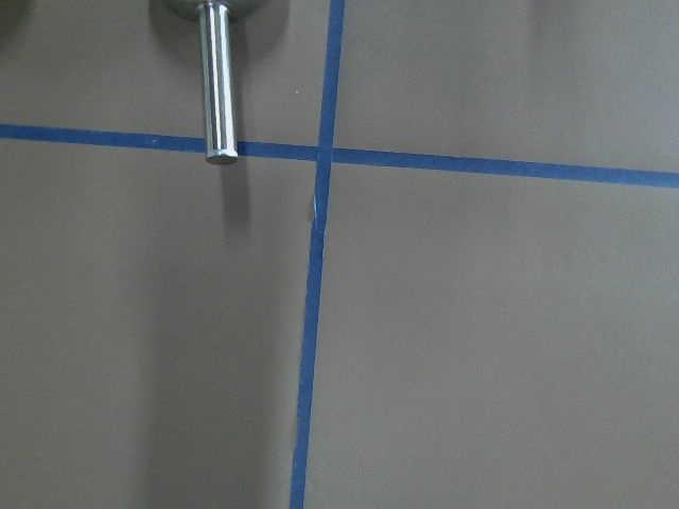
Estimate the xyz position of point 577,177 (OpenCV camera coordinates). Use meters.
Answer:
(0.162, -0.051, 0.334)

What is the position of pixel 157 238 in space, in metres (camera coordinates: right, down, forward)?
(-0.126, -0.010, 0.338)

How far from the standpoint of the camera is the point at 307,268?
0.34m

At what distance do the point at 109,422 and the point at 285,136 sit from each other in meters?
0.23

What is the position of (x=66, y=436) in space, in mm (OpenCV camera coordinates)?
(-190, 127, 339)

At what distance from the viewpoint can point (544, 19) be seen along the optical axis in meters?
0.34

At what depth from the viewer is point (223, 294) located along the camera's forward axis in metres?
0.34

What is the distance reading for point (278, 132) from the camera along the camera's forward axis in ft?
1.10

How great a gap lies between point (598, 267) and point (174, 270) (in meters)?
0.29

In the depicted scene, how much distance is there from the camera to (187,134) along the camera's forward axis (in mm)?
338

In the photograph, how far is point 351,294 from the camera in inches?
13.24

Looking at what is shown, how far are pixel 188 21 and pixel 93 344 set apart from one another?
23.2 cm

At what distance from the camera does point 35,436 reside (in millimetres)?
339

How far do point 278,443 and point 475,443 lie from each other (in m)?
0.14

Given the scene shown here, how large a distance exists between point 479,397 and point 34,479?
31.3cm

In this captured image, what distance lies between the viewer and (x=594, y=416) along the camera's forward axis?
0.33 meters

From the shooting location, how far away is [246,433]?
0.34m

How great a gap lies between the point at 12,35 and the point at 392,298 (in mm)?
321
